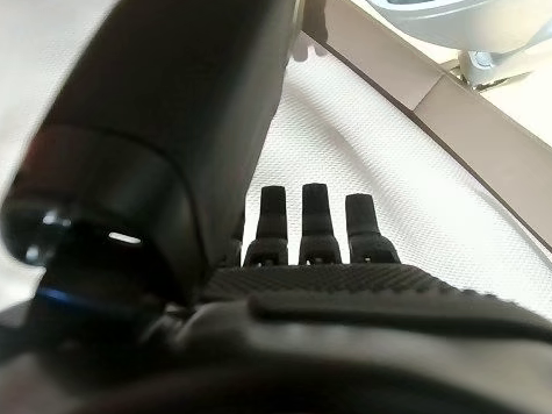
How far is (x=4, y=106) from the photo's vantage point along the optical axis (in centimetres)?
30.3

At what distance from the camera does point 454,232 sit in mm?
299

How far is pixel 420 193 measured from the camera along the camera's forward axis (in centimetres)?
30.5

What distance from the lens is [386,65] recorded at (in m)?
0.38

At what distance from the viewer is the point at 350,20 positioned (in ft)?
1.26

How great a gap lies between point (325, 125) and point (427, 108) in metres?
0.14

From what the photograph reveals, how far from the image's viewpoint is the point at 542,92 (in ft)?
1.68

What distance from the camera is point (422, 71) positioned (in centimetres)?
38.4

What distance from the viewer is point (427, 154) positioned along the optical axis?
1.071 ft

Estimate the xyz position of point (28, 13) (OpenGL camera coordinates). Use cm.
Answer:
(-21.7, 17.0, -28.9)

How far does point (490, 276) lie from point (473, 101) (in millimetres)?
195

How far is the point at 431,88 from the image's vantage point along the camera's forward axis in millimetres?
380

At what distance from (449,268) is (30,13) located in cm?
41.3

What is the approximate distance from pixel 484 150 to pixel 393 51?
0.477 feet

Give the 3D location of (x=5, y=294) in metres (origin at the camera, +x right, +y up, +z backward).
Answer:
(-0.282, -0.091, -0.367)

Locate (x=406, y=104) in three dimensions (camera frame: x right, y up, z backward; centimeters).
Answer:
(14.1, 11.2, -37.3)

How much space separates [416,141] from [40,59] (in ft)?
1.13

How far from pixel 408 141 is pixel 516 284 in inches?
5.74
